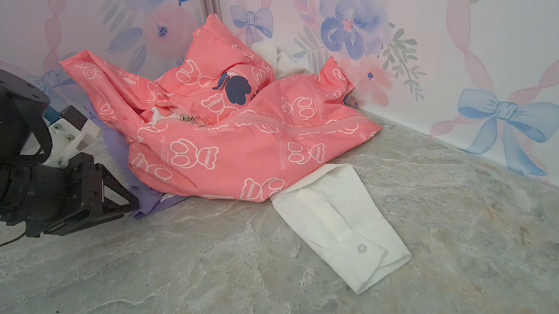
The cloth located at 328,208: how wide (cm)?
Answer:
around 11.0 centimeters
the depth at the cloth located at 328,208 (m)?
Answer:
around 0.449 meters
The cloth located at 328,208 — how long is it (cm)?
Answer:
around 17.4 centimeters
